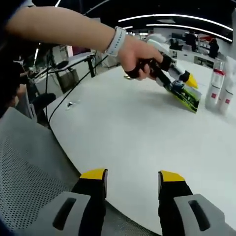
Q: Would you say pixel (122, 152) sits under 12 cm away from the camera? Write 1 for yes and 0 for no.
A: 0
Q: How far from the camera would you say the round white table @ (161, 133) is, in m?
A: Somewhere near 0.209 m.
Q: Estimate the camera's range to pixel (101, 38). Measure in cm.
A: I'd estimate 14.9 cm.
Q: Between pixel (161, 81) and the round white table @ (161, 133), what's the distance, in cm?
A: approx 14.8 cm
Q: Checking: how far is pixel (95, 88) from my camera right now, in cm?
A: 43.6 cm or so.
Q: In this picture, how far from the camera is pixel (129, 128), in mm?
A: 236 mm.
